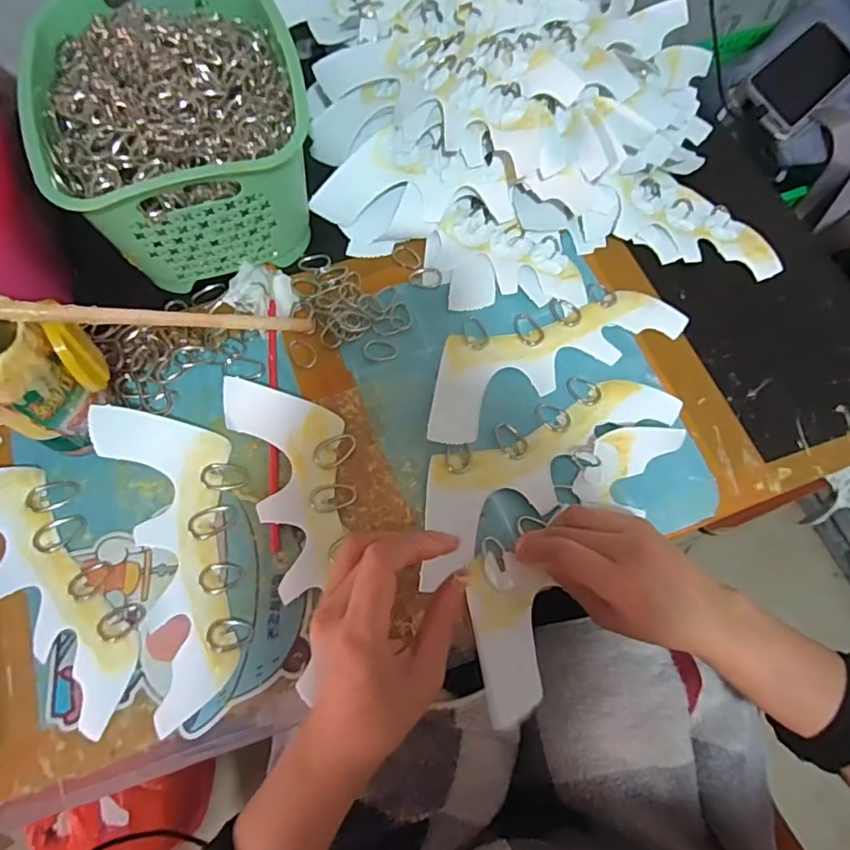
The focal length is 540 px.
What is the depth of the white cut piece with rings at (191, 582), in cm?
37.7
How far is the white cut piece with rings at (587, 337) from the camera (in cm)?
44.4
